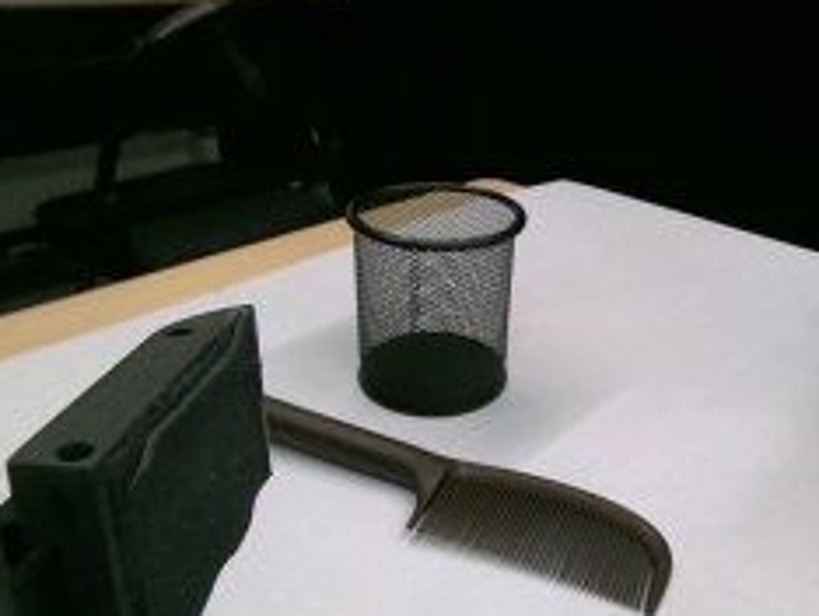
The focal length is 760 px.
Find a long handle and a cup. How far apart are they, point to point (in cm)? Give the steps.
Long handle: pixel (309, 432), depth ≈ 35.6 cm
Cup: pixel (449, 288), depth ≈ 36.5 cm
Gap across the image ≈ 9.4 cm
Depth gap = 36.5 − 35.6 = 0.9 cm
Total distance = √(gap across the image² + depth gap²) = √(9.4² + 0.9²) = 9.4 cm
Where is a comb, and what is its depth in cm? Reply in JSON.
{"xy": [516, 516], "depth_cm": 32.6}
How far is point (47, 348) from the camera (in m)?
0.43
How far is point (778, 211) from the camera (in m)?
0.96
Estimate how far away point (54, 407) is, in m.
0.39
